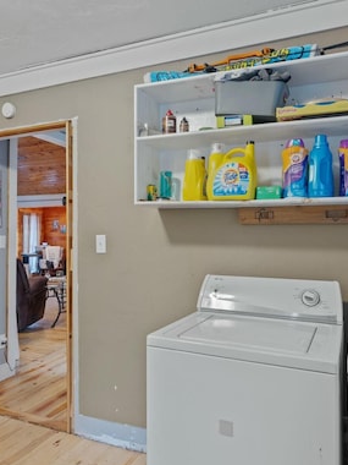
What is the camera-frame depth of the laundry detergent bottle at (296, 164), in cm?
157.8
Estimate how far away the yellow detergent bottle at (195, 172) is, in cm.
179.1
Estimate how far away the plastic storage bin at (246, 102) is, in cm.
159.1
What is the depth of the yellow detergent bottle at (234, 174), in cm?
167.6
